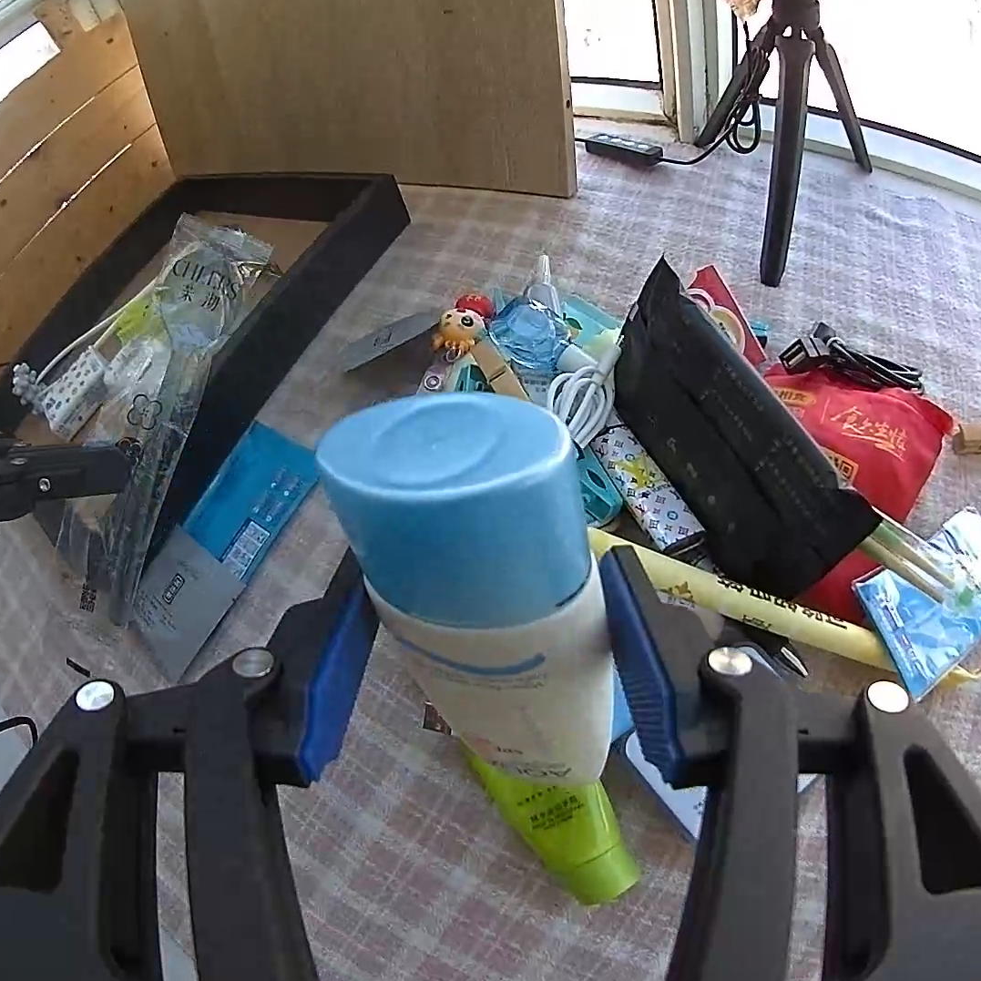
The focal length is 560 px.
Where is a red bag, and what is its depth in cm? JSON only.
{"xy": [881, 437], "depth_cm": 20.1}
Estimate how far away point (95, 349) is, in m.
0.408
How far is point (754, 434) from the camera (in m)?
0.190
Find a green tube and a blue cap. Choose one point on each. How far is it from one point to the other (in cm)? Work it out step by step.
Green tube: at (567, 828), depth ~ 16.6 cm
Blue cap: at (455, 495), depth ~ 8.1 cm
Offset in the image plane ~ 14.8 cm
Depth offset = 16.6 - 8.1 = 8.5 cm
Total distance = sqrt(offset in the image plane**2 + depth offset**2) = sqrt(14.8**2 + 8.5**2) = 17.1 cm
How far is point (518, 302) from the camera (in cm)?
27.2
